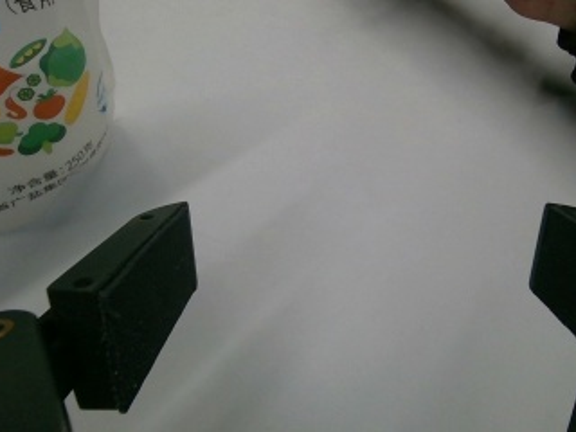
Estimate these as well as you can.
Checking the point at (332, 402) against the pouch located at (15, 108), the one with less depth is the pouch located at (15, 108).
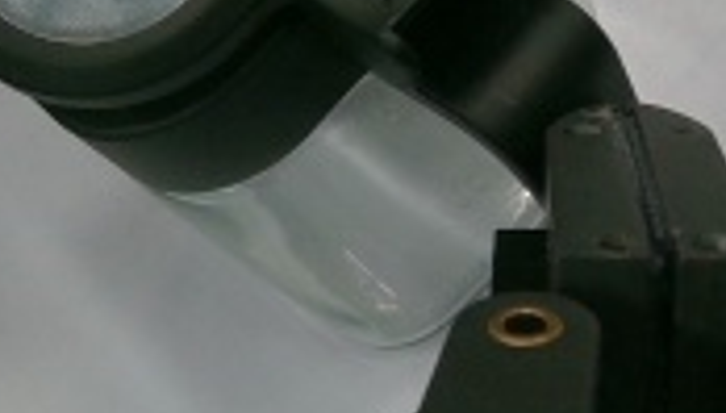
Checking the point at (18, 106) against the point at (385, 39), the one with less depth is the point at (385, 39).
